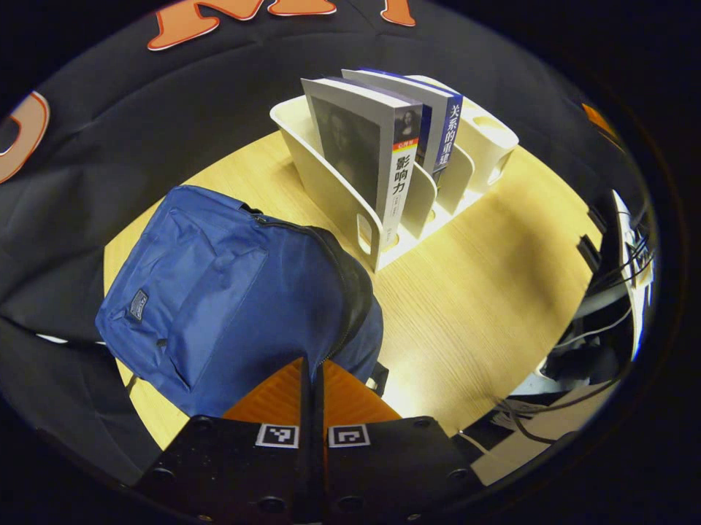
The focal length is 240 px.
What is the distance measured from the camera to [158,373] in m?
0.20

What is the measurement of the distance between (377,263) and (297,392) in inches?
8.52

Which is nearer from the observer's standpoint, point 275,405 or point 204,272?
point 275,405

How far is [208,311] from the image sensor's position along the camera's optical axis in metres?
0.24

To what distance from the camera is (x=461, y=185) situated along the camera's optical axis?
292 mm

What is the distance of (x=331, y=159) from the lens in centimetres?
29.3

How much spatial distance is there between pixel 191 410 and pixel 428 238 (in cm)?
42.5

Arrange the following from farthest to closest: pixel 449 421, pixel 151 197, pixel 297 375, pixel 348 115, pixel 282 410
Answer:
pixel 151 197 → pixel 449 421 → pixel 348 115 → pixel 297 375 → pixel 282 410

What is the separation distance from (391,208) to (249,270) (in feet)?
0.60

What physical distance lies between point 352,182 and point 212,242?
0.21 metres

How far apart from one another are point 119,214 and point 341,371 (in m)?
0.63

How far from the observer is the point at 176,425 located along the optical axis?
0.21m

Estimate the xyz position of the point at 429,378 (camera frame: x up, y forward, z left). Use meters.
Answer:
(-0.165, 0.257, -0.110)

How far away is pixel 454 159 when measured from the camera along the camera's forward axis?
0.27m

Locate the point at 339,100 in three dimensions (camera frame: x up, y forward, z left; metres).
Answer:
(0.174, 0.171, 0.000)

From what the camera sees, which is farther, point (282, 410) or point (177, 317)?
point (177, 317)

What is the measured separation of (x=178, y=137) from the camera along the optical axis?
0.32m

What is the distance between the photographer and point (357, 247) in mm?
334

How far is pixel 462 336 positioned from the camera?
10.85 inches

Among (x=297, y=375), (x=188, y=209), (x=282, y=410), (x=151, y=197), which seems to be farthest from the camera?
(x=151, y=197)

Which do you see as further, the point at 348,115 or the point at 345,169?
the point at 345,169

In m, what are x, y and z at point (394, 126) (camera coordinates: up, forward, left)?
(0.112, 0.144, -0.038)
